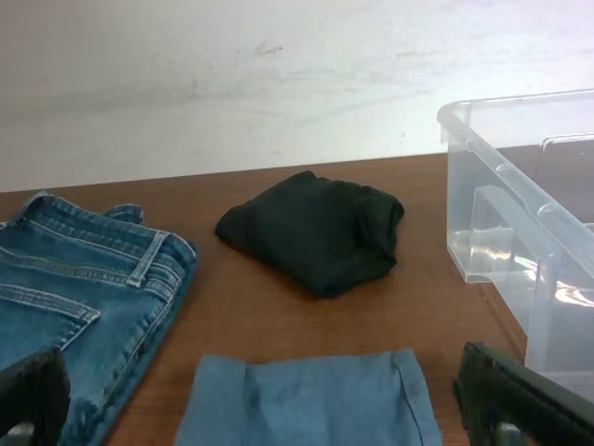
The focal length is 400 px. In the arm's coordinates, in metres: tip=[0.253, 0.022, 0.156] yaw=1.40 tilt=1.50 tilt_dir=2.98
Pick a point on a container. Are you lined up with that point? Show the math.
Container: pixel (559, 166)
Going straight down, the gripper lands: below the image
Offset right in the image ≈ 0.259 m
Offset up in the image ≈ 0.279 m
Image right, in the arm's axes = (cos(yaw), sin(yaw)) = (cos(1.40), sin(1.40)) = (0.170, 0.985)
Image up, in the arm's axes = (-sin(yaw), cos(yaw)) = (-0.985, 0.170)
Move = offset right × image right + offset up × image up = 0.259 × (0.170, 0.985) + 0.279 × (-0.985, 0.170) = (-0.231, 0.303) m
Target = tip + move = (0.253, 0.022) + (-0.231, 0.303) = (0.022, 0.325) m
Length of the move = √((-0.231)² + 0.303²) = 0.381 m
Lined up (within 0.02 m)? 0.381 ≥ 0.02, so no
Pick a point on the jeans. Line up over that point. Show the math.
Jeans: pixel (71, 280)
Going straight down, the gripper lands: below the image
Offset right in the image ≈ -0.186 m
Offset up in the image ≈ 0.212 m
Image right, in the arm's axes = (cos(yaw), sin(yaw)) = (cos(1.40), sin(1.40)) = (0.170, 0.985)
Image up, in the arm's axes = (-sin(yaw), cos(yaw)) = (-0.985, 0.170)
Move = offset right × image right + offset up × image up = -0.186 × (0.170, 0.985) + 0.212 × (-0.985, 0.170) = (-0.240, -0.147) m
Target = tip + move = (0.253, 0.022) + (-0.240, -0.147) = (0.013, -0.125) m
Length of the move = √((-0.240)² + (-0.147)²) = 0.281 m
Already lined up (within 0.02 m)? 0.281 ≥ 0.02, so no
